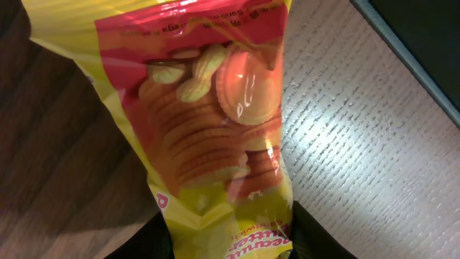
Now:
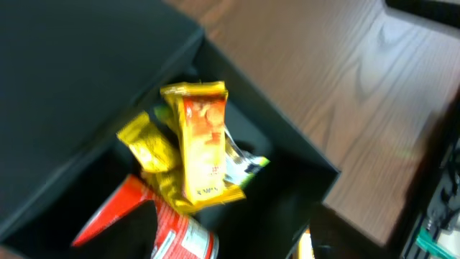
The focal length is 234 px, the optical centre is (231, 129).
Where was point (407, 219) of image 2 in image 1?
out of view
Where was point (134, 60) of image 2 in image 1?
out of view
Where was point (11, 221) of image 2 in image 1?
out of view
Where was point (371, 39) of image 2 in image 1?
out of view
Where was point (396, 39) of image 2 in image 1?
out of view
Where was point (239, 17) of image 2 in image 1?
out of view
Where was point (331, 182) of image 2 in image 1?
out of view
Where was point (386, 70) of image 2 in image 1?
out of view
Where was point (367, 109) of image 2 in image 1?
out of view
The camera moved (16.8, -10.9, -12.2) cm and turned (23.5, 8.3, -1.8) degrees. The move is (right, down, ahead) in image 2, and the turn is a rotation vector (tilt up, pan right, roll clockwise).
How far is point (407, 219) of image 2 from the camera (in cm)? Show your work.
In image 1: out of view, so can't triangulate
Estimated depth ~ 35.9 cm
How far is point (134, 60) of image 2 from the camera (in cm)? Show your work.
In image 1: out of view, so can't triangulate
Estimated depth ~ 16.3 cm
